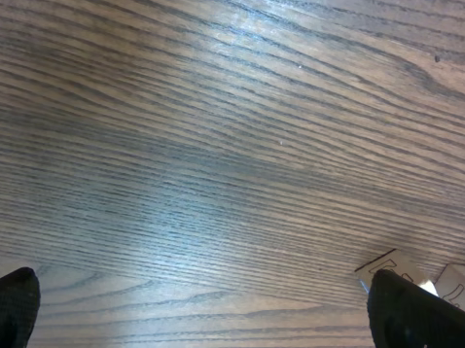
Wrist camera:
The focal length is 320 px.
distance from fingertips to the pale block at pixel (394,261)	6.3 inches
